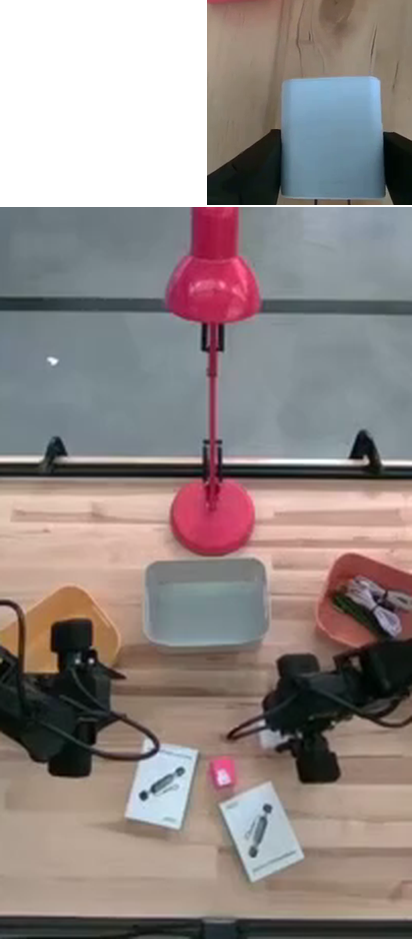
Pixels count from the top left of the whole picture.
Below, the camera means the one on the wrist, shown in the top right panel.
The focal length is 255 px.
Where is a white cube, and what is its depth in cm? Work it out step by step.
Position in the image: (330, 135)
Edges: (281, 155), (383, 155)
Apparent size = 383 - 281 = 102 px
True size: about 3.7 cm
Distance from the camera = focal length * true size / apparent size = 255 * 3.7 / 102 = 9.2 cm
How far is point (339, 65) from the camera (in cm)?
12.3
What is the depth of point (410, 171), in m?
0.079
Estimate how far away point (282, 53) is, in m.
0.127
